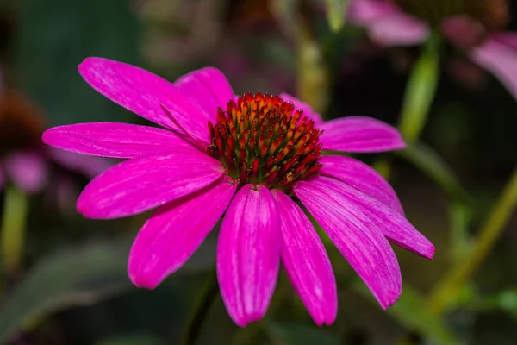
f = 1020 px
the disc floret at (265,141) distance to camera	10.2 inches
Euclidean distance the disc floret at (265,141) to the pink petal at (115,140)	1.8 inches
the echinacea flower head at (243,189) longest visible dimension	3.5 inches
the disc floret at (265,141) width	1.2 inches
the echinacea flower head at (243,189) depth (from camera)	9.3 inches
